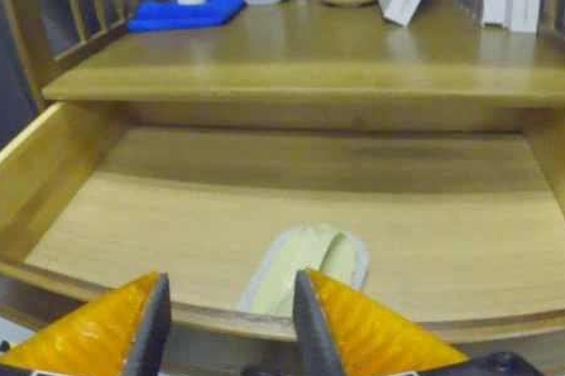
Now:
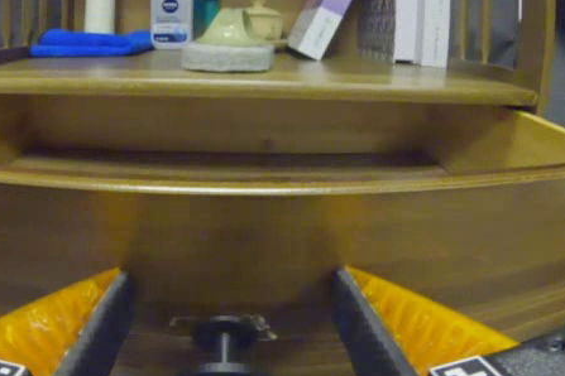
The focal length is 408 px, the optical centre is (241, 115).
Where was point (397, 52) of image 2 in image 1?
[487, 15]
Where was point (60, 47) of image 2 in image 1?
[156, 21]
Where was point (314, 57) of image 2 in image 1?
[402, 23]
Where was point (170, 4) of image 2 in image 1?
out of view
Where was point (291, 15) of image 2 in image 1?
out of view
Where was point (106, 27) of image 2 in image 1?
out of view
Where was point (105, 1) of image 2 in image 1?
out of view
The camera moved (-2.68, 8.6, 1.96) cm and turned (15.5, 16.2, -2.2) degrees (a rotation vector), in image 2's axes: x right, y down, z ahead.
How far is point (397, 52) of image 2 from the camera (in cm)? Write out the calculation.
Match in image 1: (487, 15)
Lens distortion: too large to triangulate
Estimated depth ≈ 46.3 cm
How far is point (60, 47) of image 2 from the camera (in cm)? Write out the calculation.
Match in image 1: (156, 21)
Lens distortion: too large to triangulate
Estimated depth ≈ 46.3 cm
